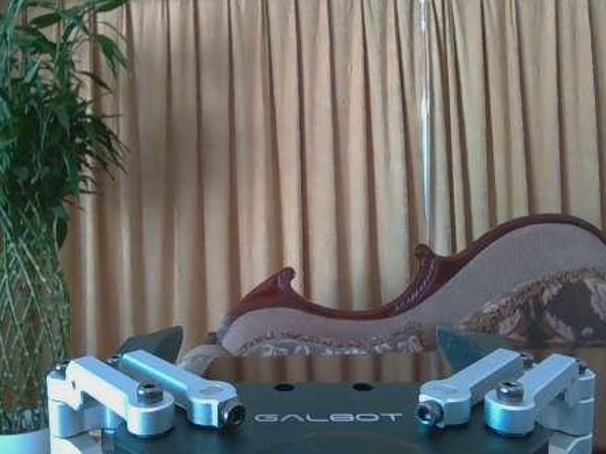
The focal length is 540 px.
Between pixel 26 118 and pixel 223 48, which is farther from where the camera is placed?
pixel 223 48

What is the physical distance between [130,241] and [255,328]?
995 millimetres

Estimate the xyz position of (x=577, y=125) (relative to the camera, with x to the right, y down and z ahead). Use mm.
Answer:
(1409, -524, 2780)

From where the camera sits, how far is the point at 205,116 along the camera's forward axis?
9.097 ft

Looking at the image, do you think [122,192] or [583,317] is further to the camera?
[122,192]

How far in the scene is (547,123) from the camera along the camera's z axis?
278.6 centimetres

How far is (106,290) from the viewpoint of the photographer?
276.1 cm

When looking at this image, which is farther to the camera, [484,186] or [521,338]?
[484,186]

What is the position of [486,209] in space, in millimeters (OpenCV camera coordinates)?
(941, -89, 2794)

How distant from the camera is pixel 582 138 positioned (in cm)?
277.5

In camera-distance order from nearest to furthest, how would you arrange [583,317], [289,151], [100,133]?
[583,317], [100,133], [289,151]

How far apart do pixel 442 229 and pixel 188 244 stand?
1.30m

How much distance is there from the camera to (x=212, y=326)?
2737mm

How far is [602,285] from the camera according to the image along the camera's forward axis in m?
1.95

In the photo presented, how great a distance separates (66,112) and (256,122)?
3.516ft

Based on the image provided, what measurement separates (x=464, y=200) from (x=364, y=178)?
0.54m

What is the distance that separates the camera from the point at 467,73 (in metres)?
2.79

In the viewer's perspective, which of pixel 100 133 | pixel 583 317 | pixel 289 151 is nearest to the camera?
pixel 583 317

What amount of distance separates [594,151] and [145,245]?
2.35 meters

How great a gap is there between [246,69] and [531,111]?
4.899 ft

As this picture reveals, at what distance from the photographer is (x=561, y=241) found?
7.146 feet

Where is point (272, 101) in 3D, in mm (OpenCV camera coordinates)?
(-158, -655, 2792)

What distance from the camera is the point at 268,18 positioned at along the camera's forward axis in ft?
9.14
